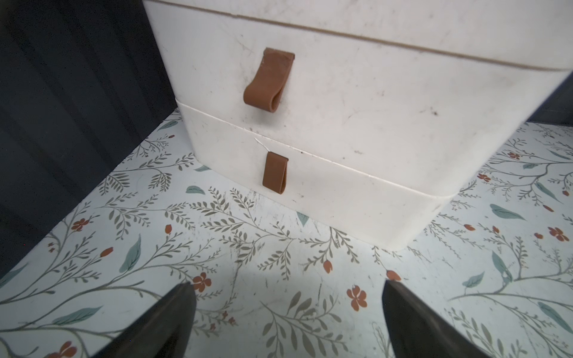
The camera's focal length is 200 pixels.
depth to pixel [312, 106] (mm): 138
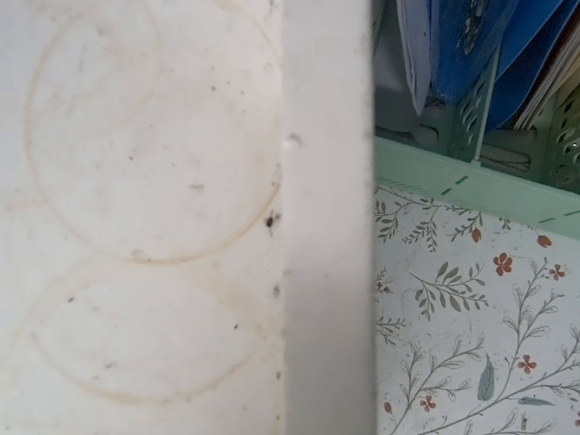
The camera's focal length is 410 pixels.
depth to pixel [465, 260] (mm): 325
